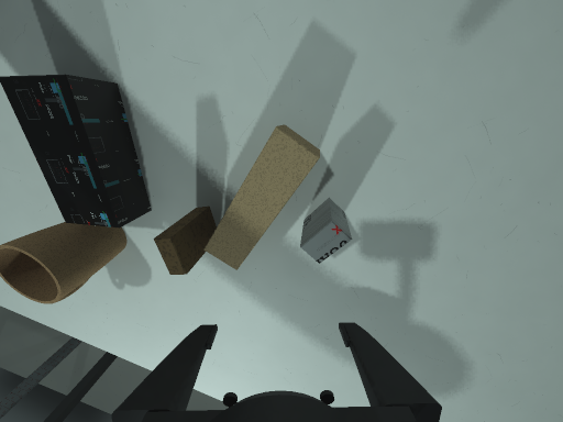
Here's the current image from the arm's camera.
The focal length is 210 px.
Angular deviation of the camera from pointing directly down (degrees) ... 26
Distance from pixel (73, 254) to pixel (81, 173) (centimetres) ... 8.8
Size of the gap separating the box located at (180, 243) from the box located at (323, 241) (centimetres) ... 10.4
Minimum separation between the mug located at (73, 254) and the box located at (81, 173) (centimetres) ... 0.8
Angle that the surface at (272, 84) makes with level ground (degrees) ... 0
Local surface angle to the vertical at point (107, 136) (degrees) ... 0
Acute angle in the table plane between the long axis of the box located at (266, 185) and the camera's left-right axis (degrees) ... 57
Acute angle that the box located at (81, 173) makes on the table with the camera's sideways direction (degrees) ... 90
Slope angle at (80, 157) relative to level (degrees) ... 0
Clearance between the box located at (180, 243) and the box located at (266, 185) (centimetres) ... 0.6
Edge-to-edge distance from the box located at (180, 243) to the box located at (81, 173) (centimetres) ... 5.9
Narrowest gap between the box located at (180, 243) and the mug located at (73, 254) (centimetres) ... 11.0
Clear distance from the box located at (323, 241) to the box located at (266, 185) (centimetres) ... 3.1
